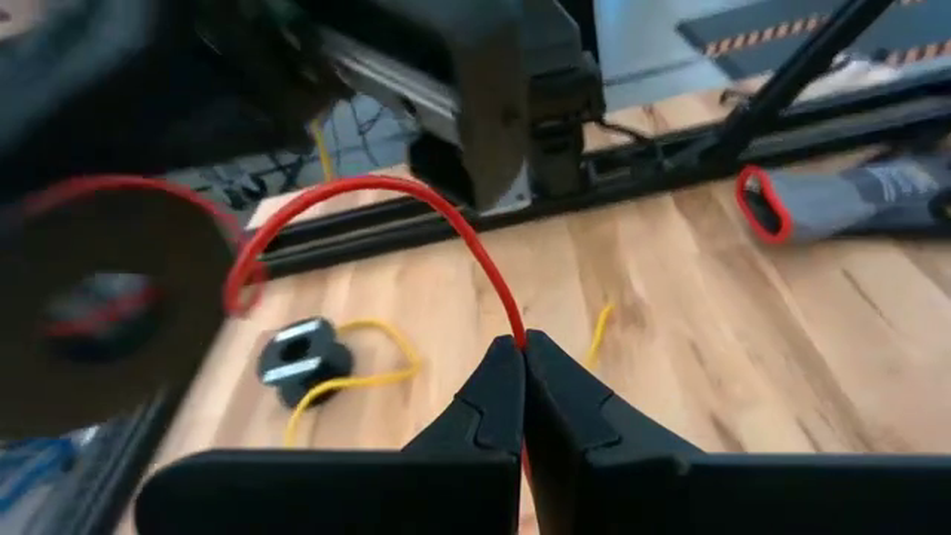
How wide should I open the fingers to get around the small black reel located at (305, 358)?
6.0 centimeters.
